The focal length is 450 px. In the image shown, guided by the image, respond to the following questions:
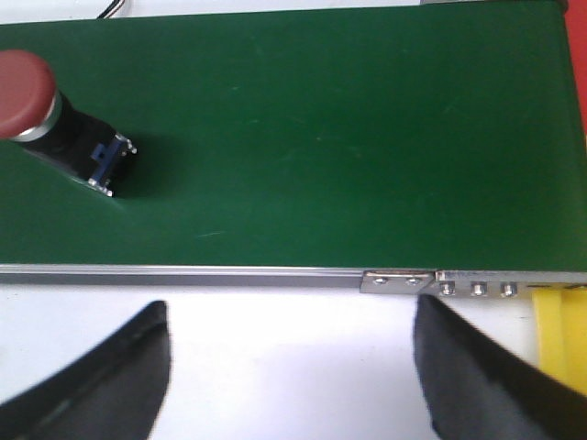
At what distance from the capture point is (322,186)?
9.05 inches

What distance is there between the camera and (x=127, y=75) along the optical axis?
0.849 feet

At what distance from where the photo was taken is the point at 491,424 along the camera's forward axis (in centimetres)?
8.9

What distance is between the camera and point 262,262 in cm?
22.1

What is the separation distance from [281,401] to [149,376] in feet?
0.57

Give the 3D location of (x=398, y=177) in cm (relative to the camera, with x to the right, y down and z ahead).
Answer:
(5.4, -1.6, 22.8)

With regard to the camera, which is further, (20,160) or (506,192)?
(20,160)

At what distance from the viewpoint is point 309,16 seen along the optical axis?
0.849 feet

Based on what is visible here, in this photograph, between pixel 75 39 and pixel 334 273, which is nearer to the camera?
pixel 334 273

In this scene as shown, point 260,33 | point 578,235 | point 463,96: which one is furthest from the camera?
point 260,33

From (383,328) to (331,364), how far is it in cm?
3.8

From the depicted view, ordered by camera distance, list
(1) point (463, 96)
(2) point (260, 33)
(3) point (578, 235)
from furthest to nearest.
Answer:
1. (2) point (260, 33)
2. (1) point (463, 96)
3. (3) point (578, 235)

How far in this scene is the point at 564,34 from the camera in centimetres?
24.4

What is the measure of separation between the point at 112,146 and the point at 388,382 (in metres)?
0.20

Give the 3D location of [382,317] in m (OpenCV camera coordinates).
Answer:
(0.055, 0.066, 0.274)

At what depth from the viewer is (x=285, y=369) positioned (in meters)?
0.27

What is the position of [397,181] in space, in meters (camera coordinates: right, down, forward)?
(0.054, -0.014, 0.227)

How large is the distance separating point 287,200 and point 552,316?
0.499ft

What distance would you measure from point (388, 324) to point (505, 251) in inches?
3.48

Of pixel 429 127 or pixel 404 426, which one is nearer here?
pixel 429 127

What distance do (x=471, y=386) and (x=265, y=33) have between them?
0.22m

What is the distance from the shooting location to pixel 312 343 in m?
0.27

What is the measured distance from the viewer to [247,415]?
267 mm
